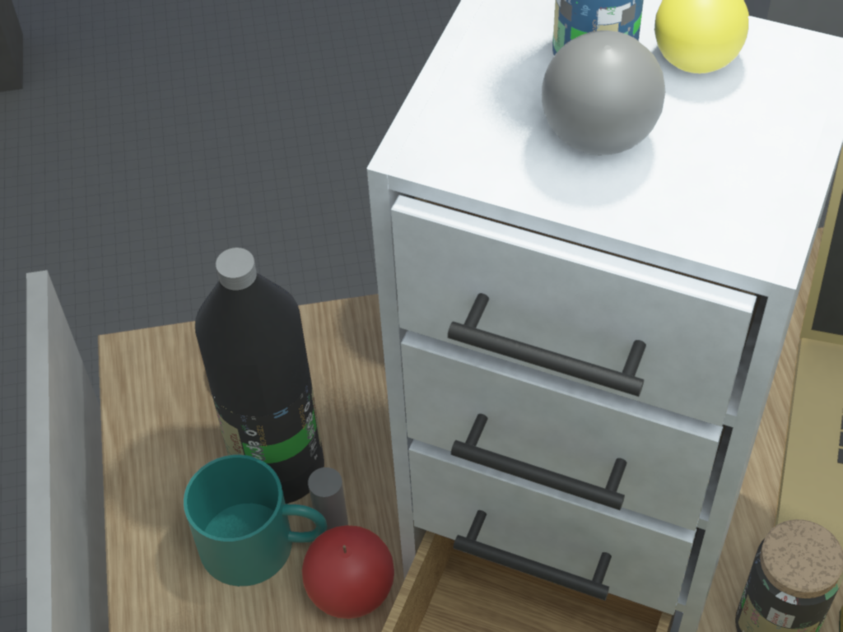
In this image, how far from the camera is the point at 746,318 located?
80.8cm

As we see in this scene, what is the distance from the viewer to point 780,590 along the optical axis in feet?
3.788

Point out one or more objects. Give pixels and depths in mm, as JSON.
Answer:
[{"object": "jar", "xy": [791, 579], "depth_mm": 1146}, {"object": "cylinder", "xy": [328, 496], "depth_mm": 1273}]

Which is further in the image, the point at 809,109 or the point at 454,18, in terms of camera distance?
the point at 454,18

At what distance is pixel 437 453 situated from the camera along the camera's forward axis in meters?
1.072

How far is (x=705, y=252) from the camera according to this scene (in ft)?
2.654

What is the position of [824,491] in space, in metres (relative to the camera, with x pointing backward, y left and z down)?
(-1.337, -0.372, 0.162)

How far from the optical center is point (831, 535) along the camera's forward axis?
116.8cm

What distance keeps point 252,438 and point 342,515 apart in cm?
11.7

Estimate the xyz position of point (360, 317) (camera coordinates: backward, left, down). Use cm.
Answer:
(-148.7, 6.3, 0.1)

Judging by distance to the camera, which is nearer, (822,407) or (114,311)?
(822,407)

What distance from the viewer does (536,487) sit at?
1053mm

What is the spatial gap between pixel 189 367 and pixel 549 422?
0.581 metres

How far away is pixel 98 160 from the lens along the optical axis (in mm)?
2771

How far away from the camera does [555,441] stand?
98.8 centimetres

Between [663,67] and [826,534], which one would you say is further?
[826,534]

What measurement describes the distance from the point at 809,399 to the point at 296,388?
50.9cm

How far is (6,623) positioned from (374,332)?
1.039 meters
